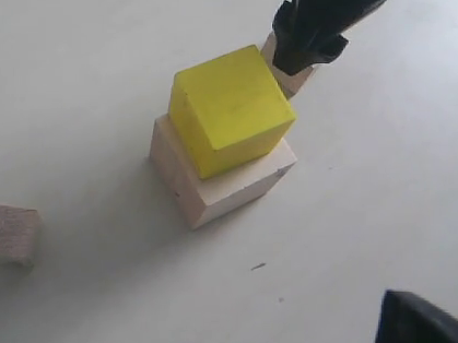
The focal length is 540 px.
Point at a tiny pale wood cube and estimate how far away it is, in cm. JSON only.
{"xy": [9, 229], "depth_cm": 40.6}
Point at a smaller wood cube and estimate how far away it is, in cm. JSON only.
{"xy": [291, 84], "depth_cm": 50.2}
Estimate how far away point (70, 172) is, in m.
0.466
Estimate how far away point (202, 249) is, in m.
0.456
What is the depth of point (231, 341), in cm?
43.4
